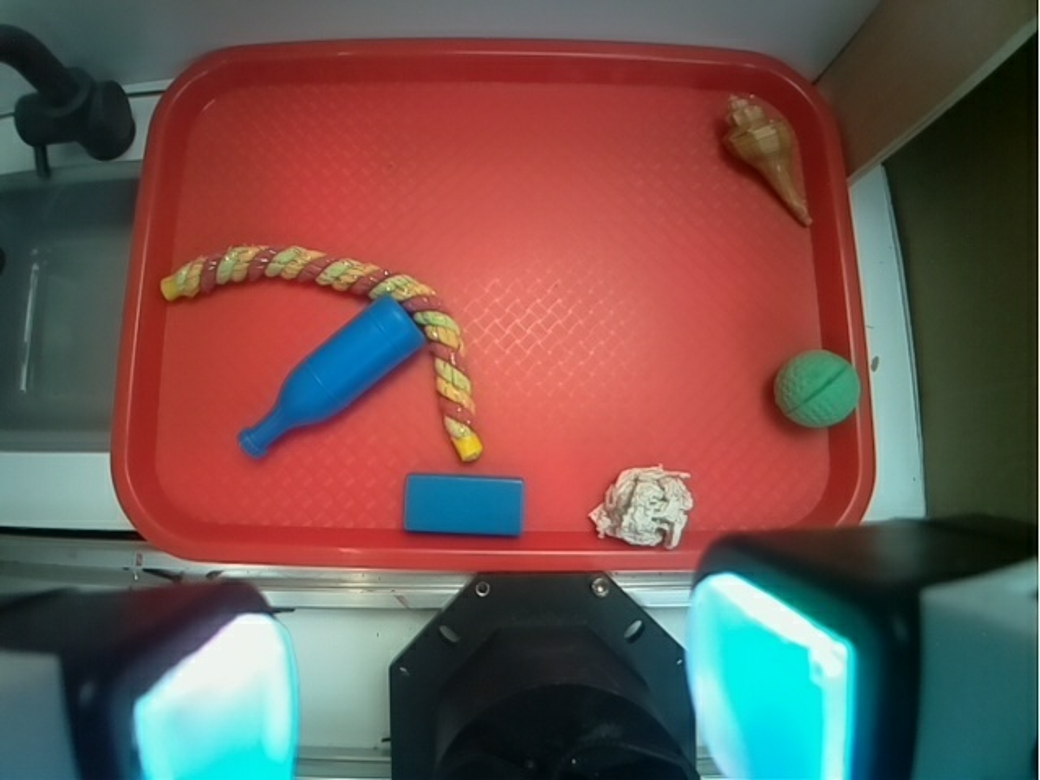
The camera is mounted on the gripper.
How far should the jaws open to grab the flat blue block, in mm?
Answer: about 29 millimeters
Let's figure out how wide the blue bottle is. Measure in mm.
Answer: about 32 millimeters
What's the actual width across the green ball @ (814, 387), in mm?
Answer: about 43 millimeters
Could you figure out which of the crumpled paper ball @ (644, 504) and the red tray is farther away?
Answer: the red tray
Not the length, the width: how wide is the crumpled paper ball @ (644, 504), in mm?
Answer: about 42 millimeters
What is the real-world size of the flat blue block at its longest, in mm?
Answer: about 61 millimeters
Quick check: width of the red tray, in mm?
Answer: about 408 millimeters
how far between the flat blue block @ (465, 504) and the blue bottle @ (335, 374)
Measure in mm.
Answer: about 91 millimeters
